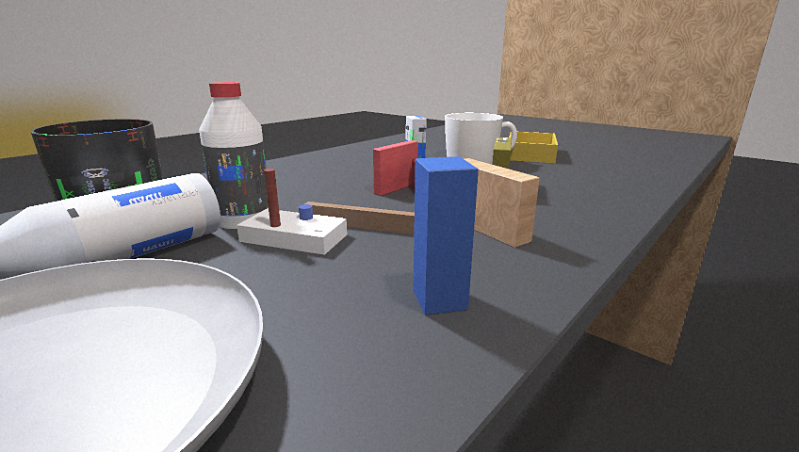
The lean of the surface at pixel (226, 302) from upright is 54 degrees.
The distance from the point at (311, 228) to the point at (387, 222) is 8.4 cm.
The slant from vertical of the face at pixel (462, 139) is 6 degrees.
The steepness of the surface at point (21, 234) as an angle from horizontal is 50 degrees.
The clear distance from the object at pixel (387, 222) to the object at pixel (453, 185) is 10.9 cm.
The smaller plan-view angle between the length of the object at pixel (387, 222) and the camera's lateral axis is 16 degrees.
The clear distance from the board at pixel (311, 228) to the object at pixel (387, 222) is 2.0 cm.
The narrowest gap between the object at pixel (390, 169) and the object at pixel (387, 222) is 10.4 cm.
